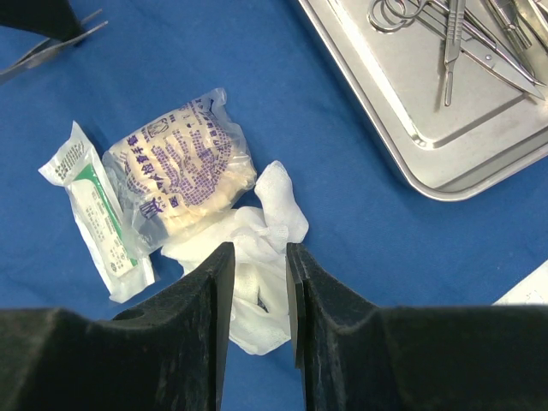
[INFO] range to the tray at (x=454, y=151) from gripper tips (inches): 6.8
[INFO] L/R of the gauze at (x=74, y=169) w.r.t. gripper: left
